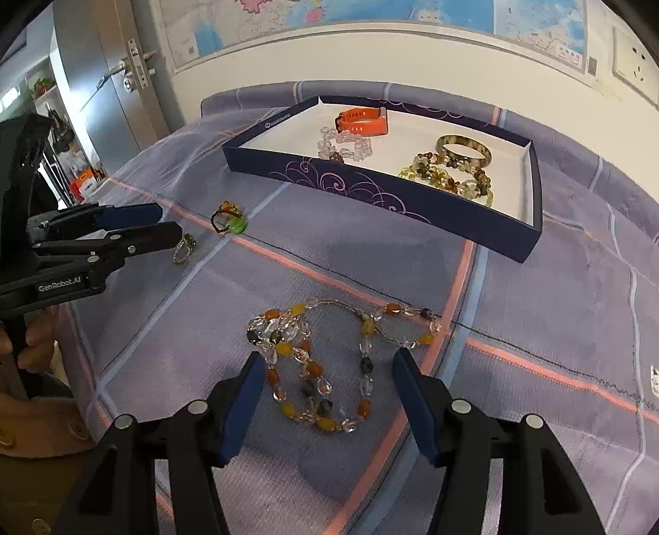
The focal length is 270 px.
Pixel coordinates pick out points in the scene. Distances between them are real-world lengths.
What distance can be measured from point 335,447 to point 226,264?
13.5 cm

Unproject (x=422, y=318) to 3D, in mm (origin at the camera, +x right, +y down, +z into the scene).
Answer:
(49, 27, 134)

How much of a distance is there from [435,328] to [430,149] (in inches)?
8.08

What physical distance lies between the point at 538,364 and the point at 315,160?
0.667 ft

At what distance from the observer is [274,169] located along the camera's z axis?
23.0 centimetres

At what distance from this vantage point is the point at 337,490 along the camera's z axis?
0.082m

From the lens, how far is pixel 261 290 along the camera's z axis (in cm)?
15.7

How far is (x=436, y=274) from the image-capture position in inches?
5.96

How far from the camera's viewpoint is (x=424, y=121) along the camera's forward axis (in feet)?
0.918

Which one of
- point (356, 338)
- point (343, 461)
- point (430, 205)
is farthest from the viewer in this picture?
point (430, 205)

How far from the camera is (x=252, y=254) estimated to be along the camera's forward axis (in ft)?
0.586

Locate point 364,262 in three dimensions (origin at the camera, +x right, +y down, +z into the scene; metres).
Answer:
(0.021, -0.003, 0.163)

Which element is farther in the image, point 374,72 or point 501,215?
point 374,72

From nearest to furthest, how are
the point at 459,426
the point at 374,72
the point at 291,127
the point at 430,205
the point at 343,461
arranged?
the point at 459,426 < the point at 343,461 < the point at 430,205 < the point at 291,127 < the point at 374,72

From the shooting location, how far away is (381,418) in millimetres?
102

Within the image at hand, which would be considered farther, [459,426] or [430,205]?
[430,205]

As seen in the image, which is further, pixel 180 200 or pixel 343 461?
pixel 180 200

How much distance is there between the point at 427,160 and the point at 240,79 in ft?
1.643

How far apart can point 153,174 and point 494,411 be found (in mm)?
454

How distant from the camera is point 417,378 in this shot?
8.7cm

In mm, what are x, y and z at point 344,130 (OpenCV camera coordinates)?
(18, -159, 279)

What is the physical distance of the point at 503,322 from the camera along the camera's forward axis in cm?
12.4

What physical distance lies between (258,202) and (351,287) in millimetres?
120
